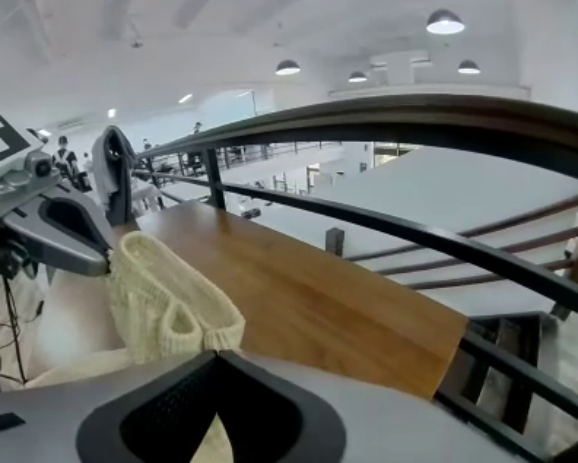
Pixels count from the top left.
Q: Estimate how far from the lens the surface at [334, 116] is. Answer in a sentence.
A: That's 42.5 cm.
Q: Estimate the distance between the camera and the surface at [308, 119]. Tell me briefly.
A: About 47.1 cm.
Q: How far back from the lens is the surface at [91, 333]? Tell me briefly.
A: About 24.1 cm from the camera.
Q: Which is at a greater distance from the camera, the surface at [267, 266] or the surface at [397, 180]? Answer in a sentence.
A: It would be the surface at [397, 180].
